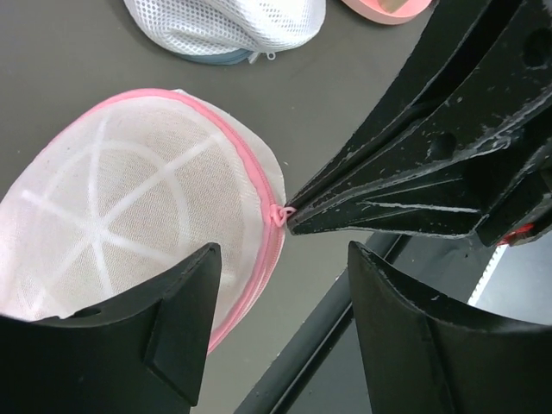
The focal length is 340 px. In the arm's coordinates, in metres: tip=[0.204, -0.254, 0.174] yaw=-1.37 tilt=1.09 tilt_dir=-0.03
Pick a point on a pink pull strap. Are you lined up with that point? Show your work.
Pink pull strap: at (280, 213)
Going straight down, the gripper lands at: (279, 251)
Error right in the image ≈ -0.002 m
Error up in the image ≈ 0.016 m
Image right, in the arm's axes = (cos(yaw), sin(yaw)) = (cos(-1.37), sin(-1.37)) = (0.199, -0.980)
Image up, in the arm's axes = (-sin(yaw), cos(yaw)) = (0.980, 0.199)
Move = error right × image right + error up × image up = -0.002 × (0.199, -0.980) + 0.016 × (0.980, 0.199) = (0.015, 0.005) m
New position = tip + move = (0.204, -0.254) + (0.015, 0.005) = (0.219, -0.249) m
Length of the move = √(0.015² + 0.005²) = 0.016 m
Lined up (within 0.02 m)? 0.016 < 0.02, so yes
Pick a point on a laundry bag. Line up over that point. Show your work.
Laundry bag: at (219, 32)
Going straight down, the gripper lands at: (279, 251)
Error right in the image ≈ -0.009 m
Error up in the image ≈ 0.188 m
Image right, in the arm's axes = (cos(yaw), sin(yaw)) = (cos(-1.37), sin(-1.37)) = (0.199, -0.980)
Image up, in the arm's axes = (-sin(yaw), cos(yaw)) = (0.980, 0.199)
Move = error right × image right + error up × image up = -0.009 × (0.199, -0.980) + 0.188 × (0.980, 0.199) = (0.182, 0.046) m
New position = tip + move = (0.204, -0.254) + (0.182, 0.046) = (0.386, -0.208) m
Length of the move = √(0.182² + 0.046²) = 0.188 m
Lined up already (within 0.02 m)? 0.188 ≥ 0.02, so no
